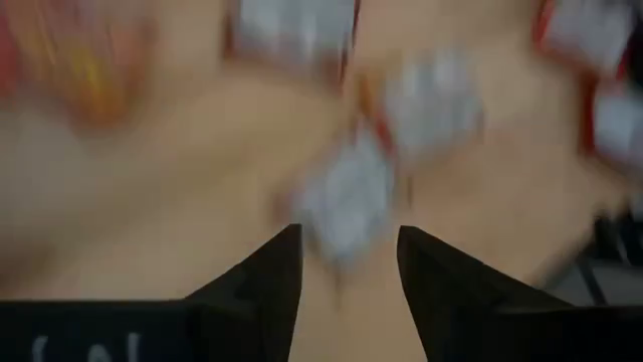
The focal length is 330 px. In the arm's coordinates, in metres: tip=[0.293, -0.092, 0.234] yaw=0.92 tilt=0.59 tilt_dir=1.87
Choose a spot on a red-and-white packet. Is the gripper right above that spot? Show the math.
Red-and-white packet: at (293, 34)
Where the gripper would land: (250, 230)
Error right in the image ≈ 0.036 m
Error up in the image ≈ 0.202 m
Image right, in the arm's axes = (cos(yaw), sin(yaw)) = (cos(0.92), sin(0.92)) = (0.606, 0.796)
Image up, in the arm's axes = (-sin(yaw), cos(yaw)) = (-0.796, 0.606)
Move = error right × image right + error up × image up = 0.036 × (0.606, 0.796) + 0.202 × (-0.796, 0.606) = (-0.139, 0.151) m
Goal = tip + move = (0.293, -0.092) + (-0.139, 0.151) = (0.154, 0.059) m
Length of the move = √((-0.139)² + 0.151²) = 0.205 m
Lined up (within 0.02 m)? 0.205 ≥ 0.02, so no
